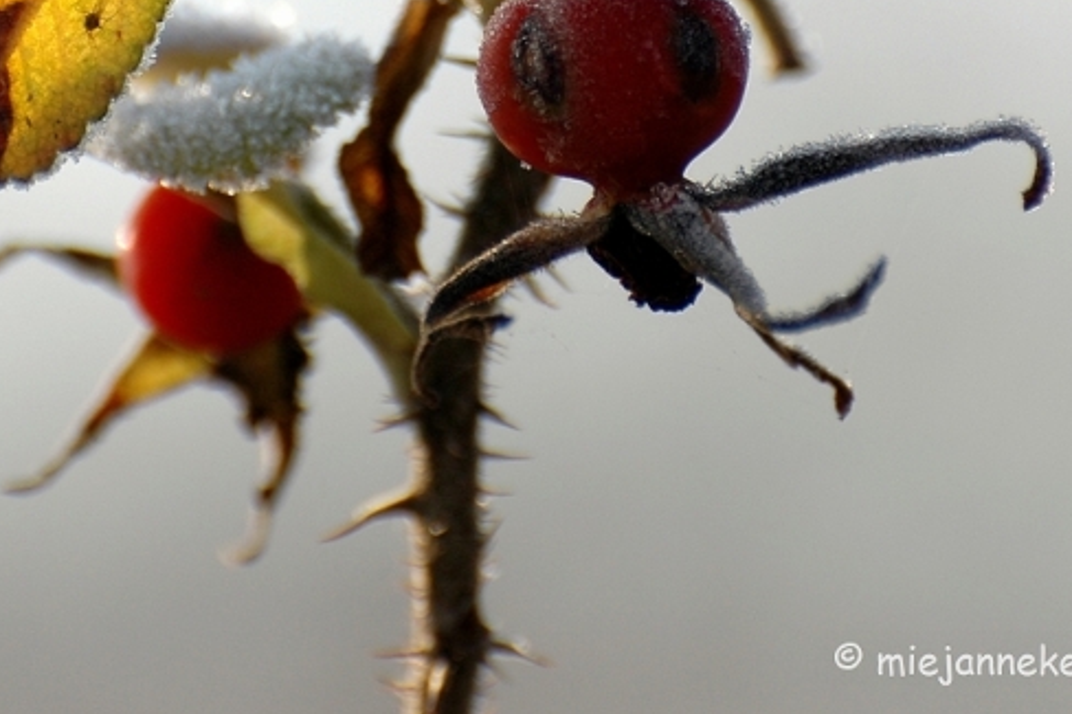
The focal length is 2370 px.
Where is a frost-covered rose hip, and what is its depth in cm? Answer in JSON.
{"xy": [613, 73], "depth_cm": 17.3}
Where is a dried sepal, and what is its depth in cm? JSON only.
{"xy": [871, 157], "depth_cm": 17.2}
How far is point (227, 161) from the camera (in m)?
0.208
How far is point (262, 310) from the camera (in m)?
0.277
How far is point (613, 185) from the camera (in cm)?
17.6
